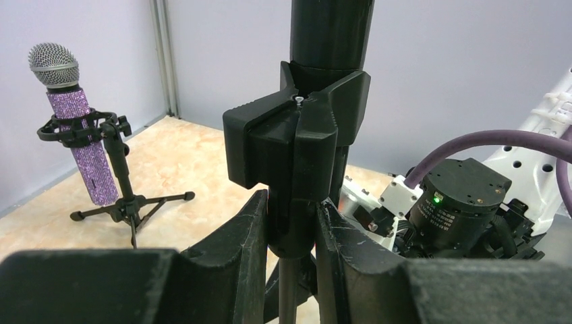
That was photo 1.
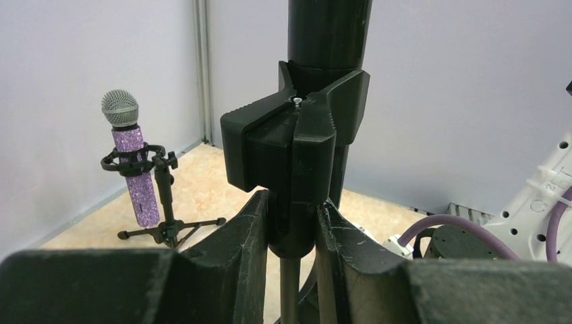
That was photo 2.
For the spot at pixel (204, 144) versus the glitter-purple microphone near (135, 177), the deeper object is the spot at pixel (204, 144).
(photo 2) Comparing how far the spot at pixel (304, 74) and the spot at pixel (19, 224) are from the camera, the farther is the spot at pixel (19, 224).
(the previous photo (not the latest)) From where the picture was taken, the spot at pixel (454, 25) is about 21.9 inches away.
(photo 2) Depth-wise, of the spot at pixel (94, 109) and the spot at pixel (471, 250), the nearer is the spot at pixel (471, 250).
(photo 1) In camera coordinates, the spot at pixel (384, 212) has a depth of 7.4 inches.
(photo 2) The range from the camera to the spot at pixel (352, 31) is 4.9 inches.
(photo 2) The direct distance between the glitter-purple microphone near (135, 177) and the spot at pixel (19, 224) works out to 9.7 inches.
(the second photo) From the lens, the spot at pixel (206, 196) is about 26.6 inches away.
